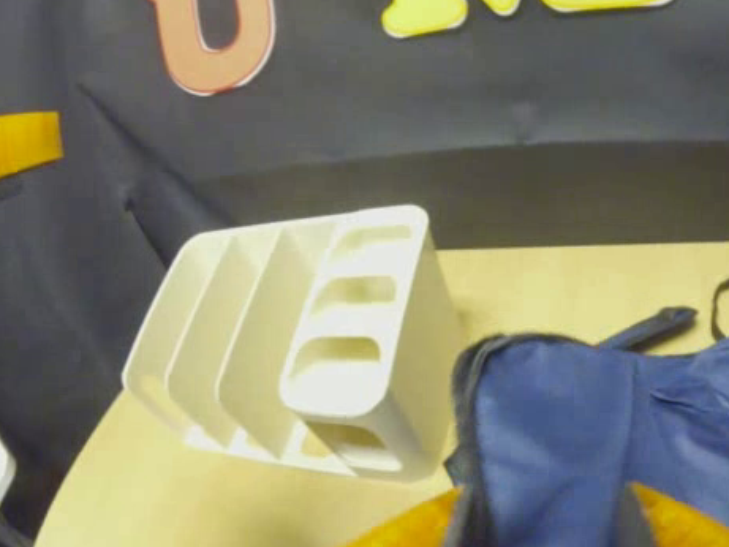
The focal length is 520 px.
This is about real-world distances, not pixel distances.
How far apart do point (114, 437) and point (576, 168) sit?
0.886 m

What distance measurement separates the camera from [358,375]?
47.2 centimetres

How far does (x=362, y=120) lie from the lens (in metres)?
0.742

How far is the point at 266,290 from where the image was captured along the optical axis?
1.972 ft

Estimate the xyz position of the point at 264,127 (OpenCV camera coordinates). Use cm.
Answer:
(-17.7, -26.9, 82.8)

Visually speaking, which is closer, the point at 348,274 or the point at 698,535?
the point at 698,535

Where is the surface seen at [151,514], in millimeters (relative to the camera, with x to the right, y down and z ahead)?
(-338, 362, 625)

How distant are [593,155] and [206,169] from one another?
26.97 inches

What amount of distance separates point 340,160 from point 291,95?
0.142 m

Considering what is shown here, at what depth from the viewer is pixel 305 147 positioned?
0.818m

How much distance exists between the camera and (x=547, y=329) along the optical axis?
2.019 ft

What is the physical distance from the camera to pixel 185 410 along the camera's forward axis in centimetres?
58.7

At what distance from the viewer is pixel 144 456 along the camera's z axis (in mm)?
730

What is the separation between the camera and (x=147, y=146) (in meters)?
0.980

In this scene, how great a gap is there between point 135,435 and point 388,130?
678mm

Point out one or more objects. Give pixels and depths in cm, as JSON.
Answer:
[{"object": "wooden table", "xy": [201, 514], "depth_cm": 58.9}, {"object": "white bookshelf", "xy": [296, 350], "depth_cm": 48.9}]

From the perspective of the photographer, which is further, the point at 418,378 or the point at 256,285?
the point at 256,285
